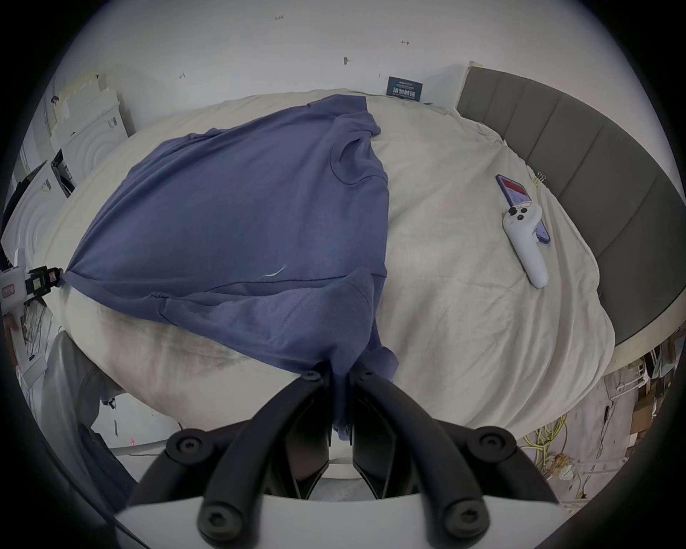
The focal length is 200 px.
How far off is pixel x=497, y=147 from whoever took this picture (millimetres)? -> Seen from the camera, pixel x=497, y=147 lies at a depth of 384 millimetres.
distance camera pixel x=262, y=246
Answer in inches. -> Relative to the camera, pixel x=262, y=246 sits at a depth of 7.3 inches.
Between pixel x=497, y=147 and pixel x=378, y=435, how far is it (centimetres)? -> The Euclidean distance from pixel x=378, y=435 to pixel x=497, y=147 measures 67.2 centimetres.
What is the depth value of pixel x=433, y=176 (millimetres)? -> The estimated depth of pixel x=433, y=176 from the camera is 266 millimetres.
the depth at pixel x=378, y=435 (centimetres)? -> The range from the camera to pixel x=378, y=435 is 6.3 centimetres.
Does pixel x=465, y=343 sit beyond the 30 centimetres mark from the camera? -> No
